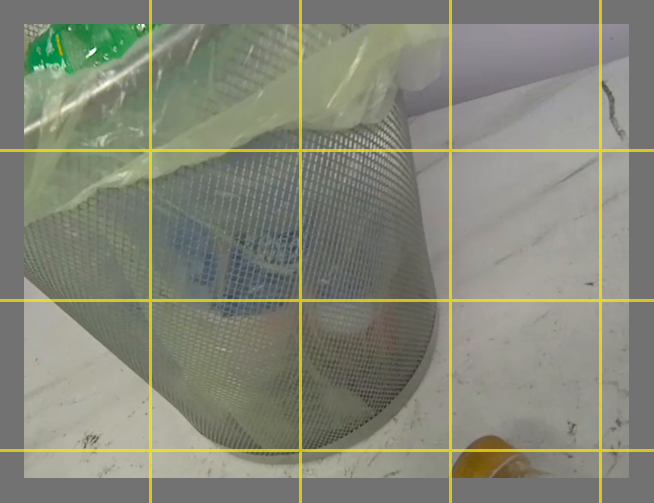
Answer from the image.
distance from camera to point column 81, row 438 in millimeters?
437
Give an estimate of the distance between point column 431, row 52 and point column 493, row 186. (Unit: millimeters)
274
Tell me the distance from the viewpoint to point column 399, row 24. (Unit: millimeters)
196
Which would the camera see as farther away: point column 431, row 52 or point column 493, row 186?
point column 493, row 186
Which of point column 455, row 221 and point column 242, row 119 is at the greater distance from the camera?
point column 455, row 221
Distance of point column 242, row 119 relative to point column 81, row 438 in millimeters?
373
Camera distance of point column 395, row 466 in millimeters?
353
